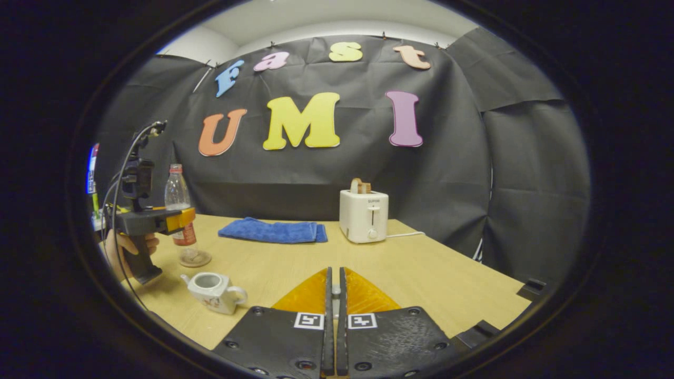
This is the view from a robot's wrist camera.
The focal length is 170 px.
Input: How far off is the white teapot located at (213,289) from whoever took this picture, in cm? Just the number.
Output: 12.8
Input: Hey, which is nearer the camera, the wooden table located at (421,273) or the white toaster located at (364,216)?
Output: wooden table
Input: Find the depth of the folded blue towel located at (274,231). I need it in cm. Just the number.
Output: 51.7
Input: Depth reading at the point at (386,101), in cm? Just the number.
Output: 65.4
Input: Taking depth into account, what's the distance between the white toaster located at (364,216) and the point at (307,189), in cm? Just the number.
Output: 32.0
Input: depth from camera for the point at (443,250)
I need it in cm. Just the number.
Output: 39.7
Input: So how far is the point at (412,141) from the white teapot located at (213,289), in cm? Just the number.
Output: 79.0
